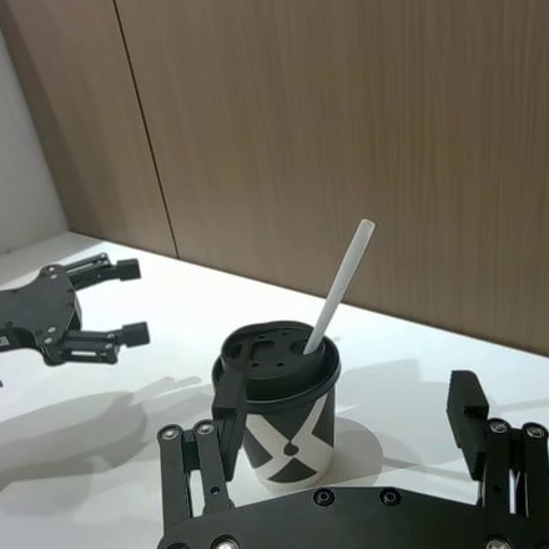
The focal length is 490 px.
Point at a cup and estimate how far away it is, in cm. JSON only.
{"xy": [287, 443], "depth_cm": 32.9}
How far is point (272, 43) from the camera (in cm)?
46.5
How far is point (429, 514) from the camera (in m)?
0.11
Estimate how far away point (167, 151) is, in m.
0.67
